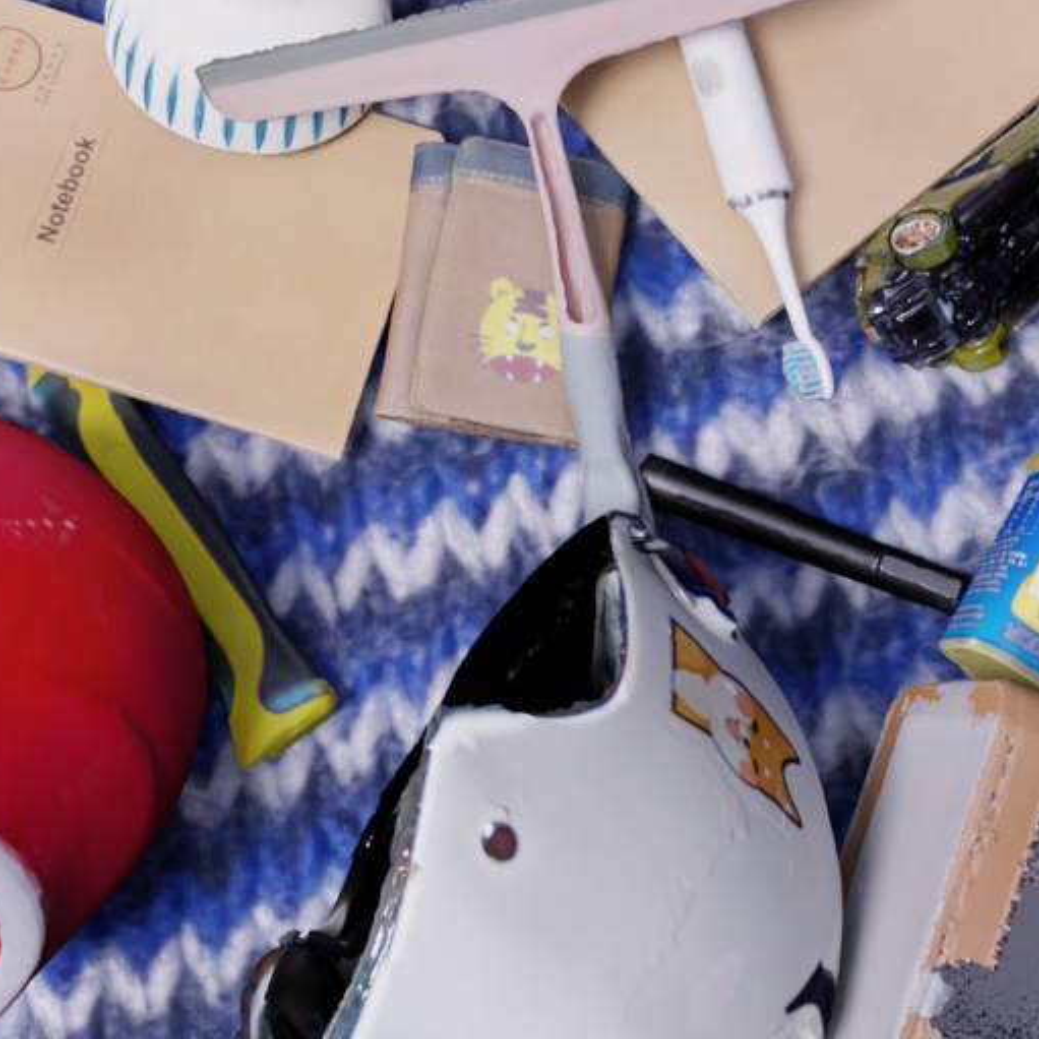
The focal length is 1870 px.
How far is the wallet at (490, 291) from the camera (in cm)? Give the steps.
Edges: (525, 147), (478, 435)
True size ≈ 11.6 cm
Size in pixels = √((525 − 478)² + (435 − 147)²) = 292 px
Distance from the camera = focal length × true size / size in pixels = 1870 × 11.6 / 292 = 74.3 cm
